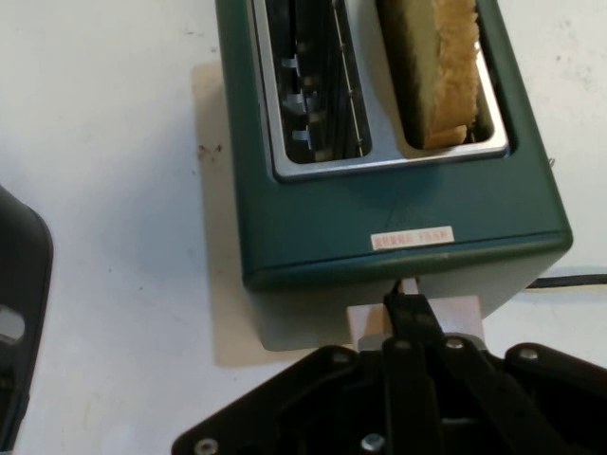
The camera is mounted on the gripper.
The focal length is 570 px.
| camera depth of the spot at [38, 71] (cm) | 44.5 |
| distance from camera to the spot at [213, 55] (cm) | 44.7 |
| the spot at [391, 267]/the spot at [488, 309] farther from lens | spot at [488, 309] |
